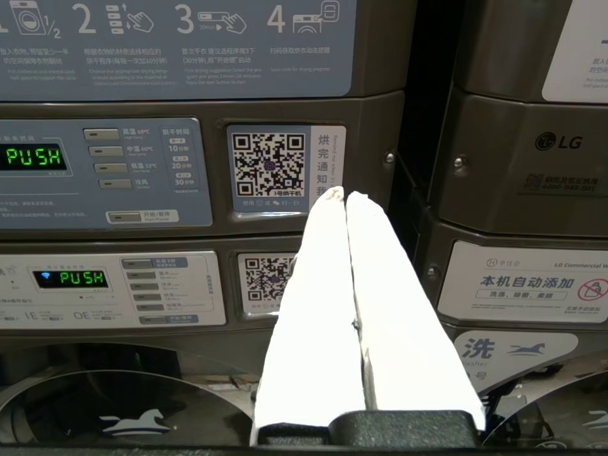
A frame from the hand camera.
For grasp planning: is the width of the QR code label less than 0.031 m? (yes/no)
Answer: no
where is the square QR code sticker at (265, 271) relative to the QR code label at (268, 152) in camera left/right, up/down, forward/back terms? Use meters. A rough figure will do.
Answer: left by 0.01 m, down by 0.11 m, forward by 0.08 m
